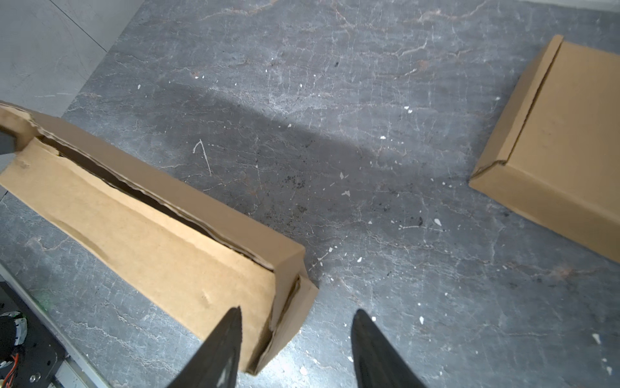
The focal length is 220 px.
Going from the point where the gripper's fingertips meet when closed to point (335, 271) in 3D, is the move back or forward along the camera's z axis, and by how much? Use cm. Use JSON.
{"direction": "forward", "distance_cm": 17.4}

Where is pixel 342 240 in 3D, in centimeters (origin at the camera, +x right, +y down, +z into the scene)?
(5.9, 5.5, 27.7)

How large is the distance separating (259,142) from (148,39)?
0.372 m

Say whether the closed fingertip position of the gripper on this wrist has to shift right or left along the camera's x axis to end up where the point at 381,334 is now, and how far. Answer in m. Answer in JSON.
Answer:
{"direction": "right", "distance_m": 0.030}

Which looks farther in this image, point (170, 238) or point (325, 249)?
point (325, 249)

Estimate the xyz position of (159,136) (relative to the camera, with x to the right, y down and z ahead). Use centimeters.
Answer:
(-24.3, -9.6, 38.7)

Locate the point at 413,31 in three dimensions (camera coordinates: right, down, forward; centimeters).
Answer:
(18.1, -23.5, 33.6)

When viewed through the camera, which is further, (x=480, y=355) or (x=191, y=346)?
(x=191, y=346)

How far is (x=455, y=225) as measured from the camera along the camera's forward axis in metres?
0.255

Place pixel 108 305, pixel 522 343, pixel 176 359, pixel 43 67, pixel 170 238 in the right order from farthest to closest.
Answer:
pixel 43 67
pixel 108 305
pixel 176 359
pixel 522 343
pixel 170 238

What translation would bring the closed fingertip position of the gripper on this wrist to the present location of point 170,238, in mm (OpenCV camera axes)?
(-81, -23, 48)

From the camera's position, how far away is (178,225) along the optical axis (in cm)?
13.7

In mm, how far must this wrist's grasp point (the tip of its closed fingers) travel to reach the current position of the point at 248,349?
45

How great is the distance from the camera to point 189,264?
0.447 ft

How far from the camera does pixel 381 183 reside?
0.285m

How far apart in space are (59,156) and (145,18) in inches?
18.94

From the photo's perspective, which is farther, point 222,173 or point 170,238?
point 222,173

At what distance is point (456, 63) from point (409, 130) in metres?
0.118

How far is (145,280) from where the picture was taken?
5.80 inches

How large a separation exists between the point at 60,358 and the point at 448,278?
525 millimetres

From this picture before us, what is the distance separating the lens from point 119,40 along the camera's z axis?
1.603ft

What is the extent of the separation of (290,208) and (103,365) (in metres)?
0.324

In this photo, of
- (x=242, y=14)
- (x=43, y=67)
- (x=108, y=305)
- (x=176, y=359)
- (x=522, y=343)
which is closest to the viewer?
(x=522, y=343)

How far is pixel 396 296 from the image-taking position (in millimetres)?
248

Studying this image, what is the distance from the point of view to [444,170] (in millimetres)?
274

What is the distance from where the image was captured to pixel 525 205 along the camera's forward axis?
0.231 m

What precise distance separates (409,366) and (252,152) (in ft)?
1.041
